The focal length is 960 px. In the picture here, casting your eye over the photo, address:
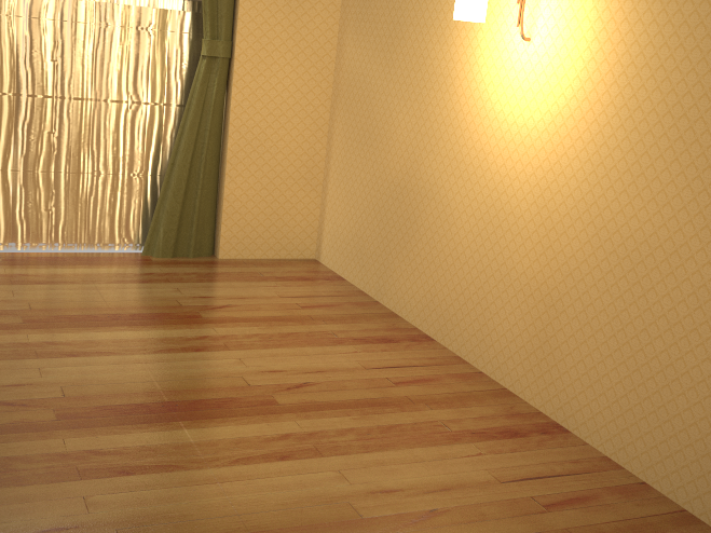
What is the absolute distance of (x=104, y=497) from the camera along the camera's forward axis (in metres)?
2.50

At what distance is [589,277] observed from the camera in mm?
3186

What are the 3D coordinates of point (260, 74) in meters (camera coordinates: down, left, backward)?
(-0.98, 0.49, -4.88)

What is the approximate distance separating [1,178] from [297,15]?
5.53ft

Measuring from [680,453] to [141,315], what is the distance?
2201 millimetres

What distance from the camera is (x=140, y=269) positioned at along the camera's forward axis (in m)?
4.68

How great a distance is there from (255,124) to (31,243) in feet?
4.19

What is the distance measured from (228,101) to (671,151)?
265cm

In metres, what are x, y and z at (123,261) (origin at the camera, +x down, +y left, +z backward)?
(-0.02, 1.16, -4.78)

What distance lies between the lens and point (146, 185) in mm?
4958

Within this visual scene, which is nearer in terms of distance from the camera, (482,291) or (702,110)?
(702,110)

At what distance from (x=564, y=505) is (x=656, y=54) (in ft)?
4.48

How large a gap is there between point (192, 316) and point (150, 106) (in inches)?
53.8

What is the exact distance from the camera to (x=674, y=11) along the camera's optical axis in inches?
111

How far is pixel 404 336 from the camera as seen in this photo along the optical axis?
13.5ft

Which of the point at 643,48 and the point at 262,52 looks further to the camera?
the point at 262,52

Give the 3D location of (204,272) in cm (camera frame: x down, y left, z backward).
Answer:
(3, 75, -475)

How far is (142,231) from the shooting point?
5.01 meters

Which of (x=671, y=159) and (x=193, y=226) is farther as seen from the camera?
(x=193, y=226)

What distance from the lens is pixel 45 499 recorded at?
2.46 meters

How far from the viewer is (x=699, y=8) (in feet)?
8.98

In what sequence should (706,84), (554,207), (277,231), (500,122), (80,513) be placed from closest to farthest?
(80,513) < (706,84) < (554,207) < (500,122) < (277,231)

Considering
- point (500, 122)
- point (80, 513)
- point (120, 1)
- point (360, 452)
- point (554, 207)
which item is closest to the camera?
point (80, 513)
